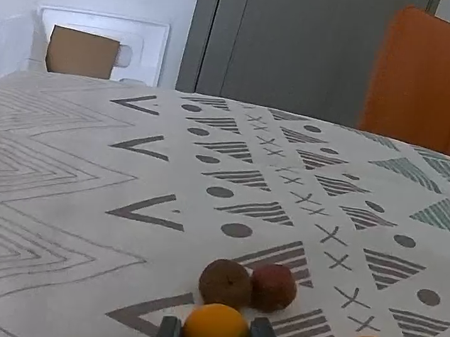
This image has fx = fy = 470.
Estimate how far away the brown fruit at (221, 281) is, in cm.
22.6
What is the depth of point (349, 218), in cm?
31.9
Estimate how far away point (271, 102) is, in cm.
172.4
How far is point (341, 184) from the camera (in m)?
0.369
